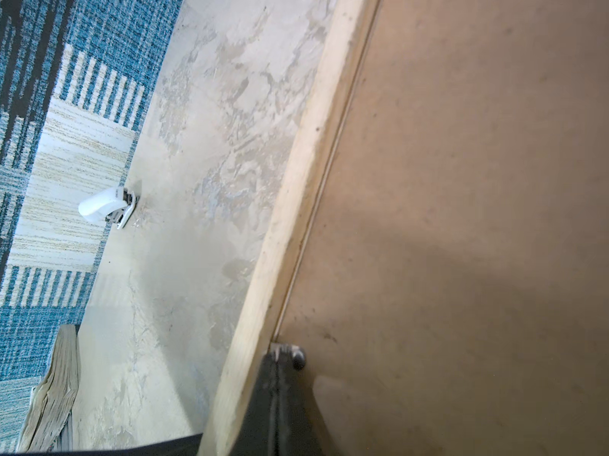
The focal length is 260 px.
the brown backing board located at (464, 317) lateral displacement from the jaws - right: 0.050m
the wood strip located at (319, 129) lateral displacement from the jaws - right: 0.019m
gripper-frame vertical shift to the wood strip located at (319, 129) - up: 0.073m
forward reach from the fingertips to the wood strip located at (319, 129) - 0.048m
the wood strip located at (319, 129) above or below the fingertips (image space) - above
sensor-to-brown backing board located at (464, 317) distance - 0.067m
